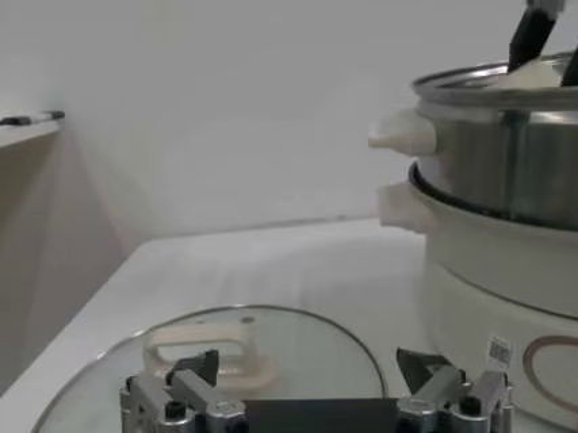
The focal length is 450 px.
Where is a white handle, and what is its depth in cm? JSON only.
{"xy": [404, 134], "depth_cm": 30.6}
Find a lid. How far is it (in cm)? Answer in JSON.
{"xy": [291, 356], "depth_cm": 40.1}
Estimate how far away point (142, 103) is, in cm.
65.6
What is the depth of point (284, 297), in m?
0.508
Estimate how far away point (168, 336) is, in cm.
33.5
